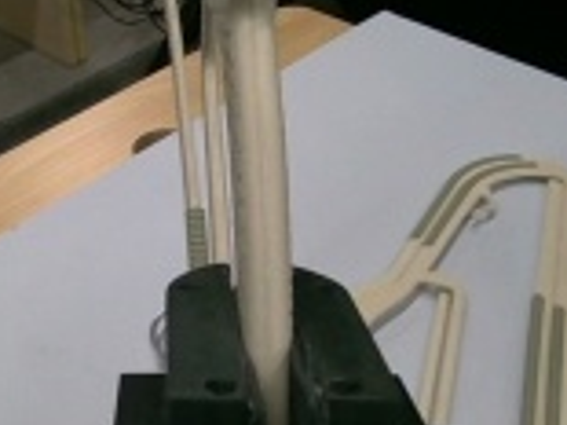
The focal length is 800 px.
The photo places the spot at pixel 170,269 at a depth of 46 centimetres.
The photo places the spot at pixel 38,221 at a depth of 49 centimetres.
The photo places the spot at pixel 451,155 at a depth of 56 centimetres.
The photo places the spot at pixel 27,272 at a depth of 46 centimetres.
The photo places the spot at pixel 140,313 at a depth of 44 centimetres.
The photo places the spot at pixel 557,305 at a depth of 45 centimetres.
